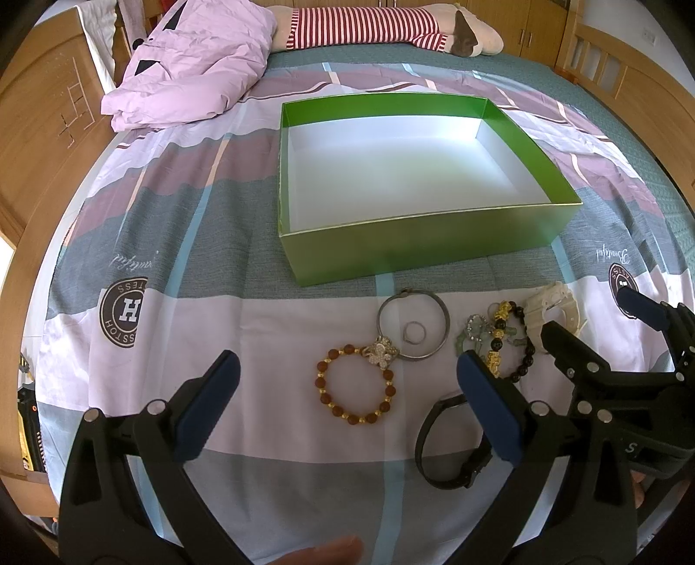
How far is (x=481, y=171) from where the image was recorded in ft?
0.970

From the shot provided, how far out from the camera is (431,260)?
8.86 inches

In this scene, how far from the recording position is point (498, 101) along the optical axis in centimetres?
42.4

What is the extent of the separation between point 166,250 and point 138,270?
0.178ft

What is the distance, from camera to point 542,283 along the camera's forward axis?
0.220 meters

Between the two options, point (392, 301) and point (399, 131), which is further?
point (399, 131)

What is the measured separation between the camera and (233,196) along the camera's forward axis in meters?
0.283

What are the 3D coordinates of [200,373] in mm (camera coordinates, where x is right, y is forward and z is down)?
(-123, 190, 81)

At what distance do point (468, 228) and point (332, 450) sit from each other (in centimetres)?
19.3

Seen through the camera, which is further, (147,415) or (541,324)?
(541,324)

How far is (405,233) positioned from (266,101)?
0.433 m

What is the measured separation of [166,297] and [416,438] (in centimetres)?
25.6

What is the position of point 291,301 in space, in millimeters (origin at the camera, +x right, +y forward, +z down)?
(-47, 222, 20)

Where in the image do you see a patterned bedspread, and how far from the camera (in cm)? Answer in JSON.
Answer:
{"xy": [174, 244], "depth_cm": 24.9}

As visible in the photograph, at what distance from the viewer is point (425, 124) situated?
0.310 metres

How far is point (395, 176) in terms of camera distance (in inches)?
11.40

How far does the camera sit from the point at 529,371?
7.14 inches

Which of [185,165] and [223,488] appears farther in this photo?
[185,165]
